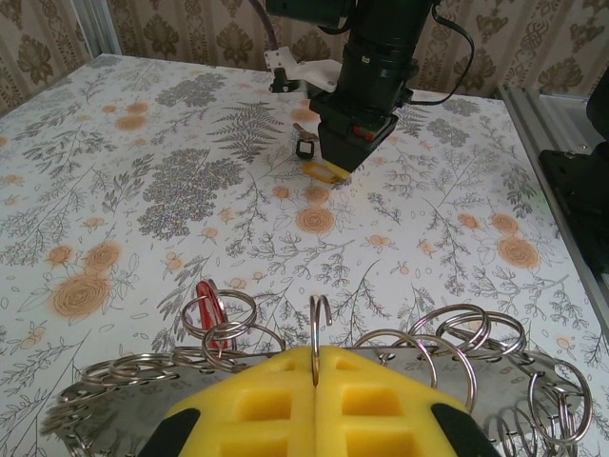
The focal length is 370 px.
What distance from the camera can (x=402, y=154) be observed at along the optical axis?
47.6 cm

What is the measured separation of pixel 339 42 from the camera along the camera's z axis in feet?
2.087

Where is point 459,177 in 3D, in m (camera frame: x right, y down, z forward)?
(0.182, -0.062, 0.445)

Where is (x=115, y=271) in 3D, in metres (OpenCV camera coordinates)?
(-0.170, 0.038, 0.325)

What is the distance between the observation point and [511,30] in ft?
1.898

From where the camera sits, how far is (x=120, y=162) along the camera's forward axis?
17.26 inches

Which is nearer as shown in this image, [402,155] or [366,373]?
[366,373]

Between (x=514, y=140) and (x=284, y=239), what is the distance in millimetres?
370

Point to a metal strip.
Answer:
(506,378)

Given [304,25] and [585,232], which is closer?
[585,232]

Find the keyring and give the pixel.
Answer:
(321, 308)

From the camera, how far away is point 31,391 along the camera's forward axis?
251 mm

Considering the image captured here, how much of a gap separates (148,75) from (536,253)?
61.5 cm

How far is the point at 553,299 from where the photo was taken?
325mm

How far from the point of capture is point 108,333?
28.4 centimetres

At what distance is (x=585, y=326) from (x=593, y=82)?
50.6cm

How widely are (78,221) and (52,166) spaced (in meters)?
0.113

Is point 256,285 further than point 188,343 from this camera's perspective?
Yes

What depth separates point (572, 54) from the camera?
58.8cm
